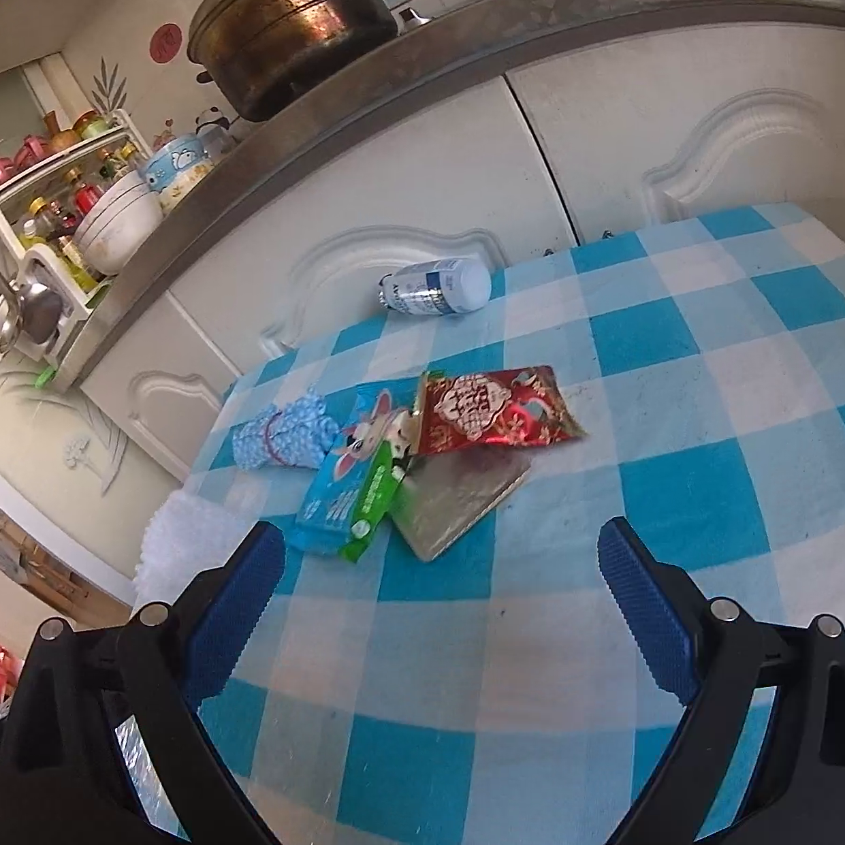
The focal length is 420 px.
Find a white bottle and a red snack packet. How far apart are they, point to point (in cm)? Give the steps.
White bottle: pixel (455, 284), depth ≈ 28.7 cm
Red snack packet: pixel (508, 406), depth ≈ 19.7 cm
Difference across the image ≈ 9.0 cm
Depth difference = 28.7 - 19.7 = 9.0 cm
Distance = sqrt(difference across the image^2 + depth difference^2) = sqrt(9.0^2 + 9.0^2) = 12.7 cm
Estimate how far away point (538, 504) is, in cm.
17.9
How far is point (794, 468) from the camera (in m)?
0.13
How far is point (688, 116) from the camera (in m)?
0.22
